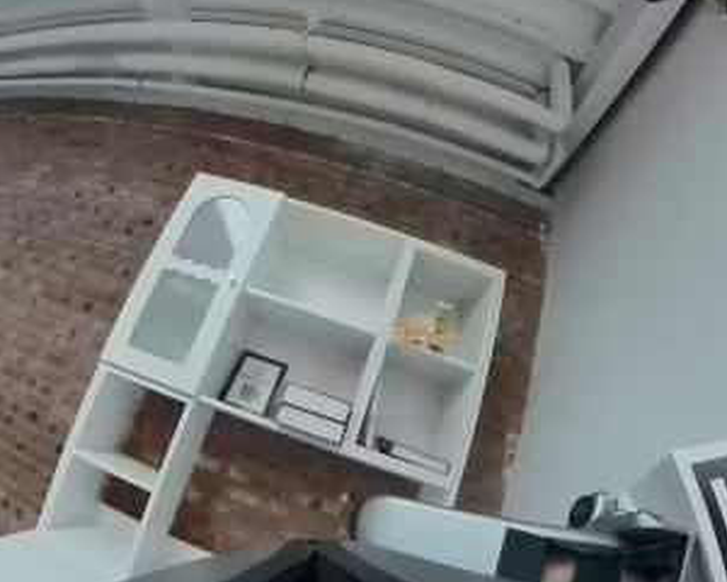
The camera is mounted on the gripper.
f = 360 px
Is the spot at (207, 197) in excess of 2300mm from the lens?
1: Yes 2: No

2

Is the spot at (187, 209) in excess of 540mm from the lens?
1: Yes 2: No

1

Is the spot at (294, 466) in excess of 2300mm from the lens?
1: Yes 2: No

2

